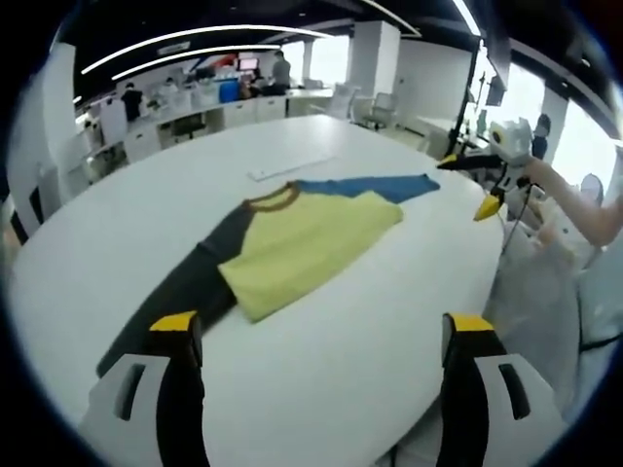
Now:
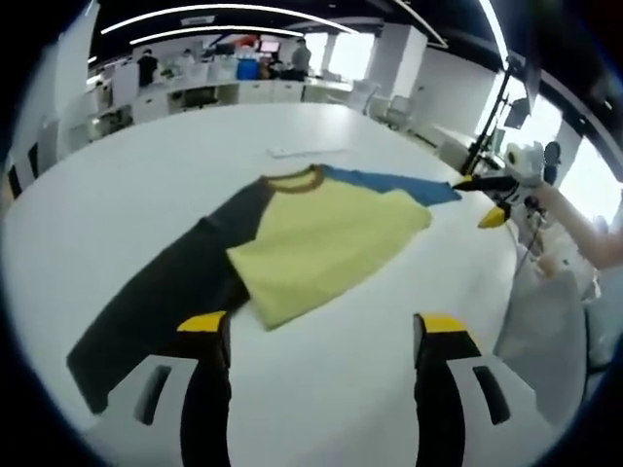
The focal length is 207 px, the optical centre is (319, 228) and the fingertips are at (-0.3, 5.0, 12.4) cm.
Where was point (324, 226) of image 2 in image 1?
[299, 235]
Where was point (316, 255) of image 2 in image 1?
[292, 261]
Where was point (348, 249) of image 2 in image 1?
[320, 253]
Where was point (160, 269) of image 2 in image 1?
[167, 288]
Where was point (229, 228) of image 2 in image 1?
[219, 248]
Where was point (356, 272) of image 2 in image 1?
[327, 272]
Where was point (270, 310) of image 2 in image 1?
[253, 309]
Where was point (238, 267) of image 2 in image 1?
[228, 278]
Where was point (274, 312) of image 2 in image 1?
[256, 310]
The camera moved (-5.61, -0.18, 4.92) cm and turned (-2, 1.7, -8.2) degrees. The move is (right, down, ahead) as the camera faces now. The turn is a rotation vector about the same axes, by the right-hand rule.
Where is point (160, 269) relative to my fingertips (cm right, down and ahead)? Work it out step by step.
In image 1: (167, 288)
Lens distortion: too large to triangulate
Depth ≈ 19.9 cm
Right of the camera ≈ -20.0 cm
Down from the camera ≈ 5.1 cm
From the fingertips = (right, down, depth) - fingertips = (-20.0, 5.1, 19.9) - (-0.3, 5.0, 12.4) = (-19.7, 0.1, 7.5) cm
Would closing now pinch that exact spot? no
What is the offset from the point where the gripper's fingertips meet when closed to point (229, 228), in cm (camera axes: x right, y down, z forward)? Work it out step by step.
In image 1: (219, 248)
Lens distortion: too large to triangulate
Depth ≈ 27.1 cm
Right of the camera ≈ -12.7 cm
Down from the camera ≈ -0.1 cm
From the fingertips = (right, down, depth) - fingertips = (-12.7, -0.1, 27.1) - (-0.3, 5.0, 12.4) = (-12.4, -5.1, 14.7) cm
Would closing now pinch that exact spot? no
